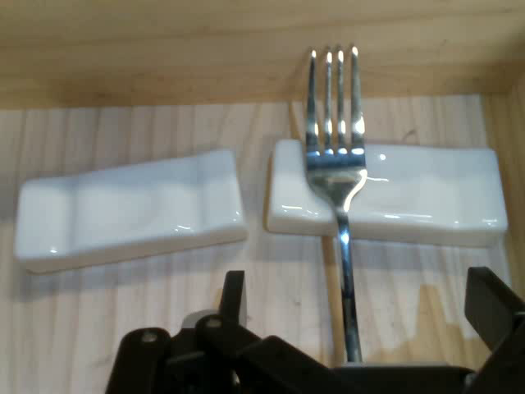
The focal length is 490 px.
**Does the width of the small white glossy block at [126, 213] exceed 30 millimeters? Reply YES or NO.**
YES

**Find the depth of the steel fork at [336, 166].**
Maybe 0.223 meters.

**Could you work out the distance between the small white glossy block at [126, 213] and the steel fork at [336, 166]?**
Estimated: 0.098 meters.

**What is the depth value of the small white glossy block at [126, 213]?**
I'd say 0.229 meters.

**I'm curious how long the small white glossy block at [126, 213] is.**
Approximately 0.103 meters.

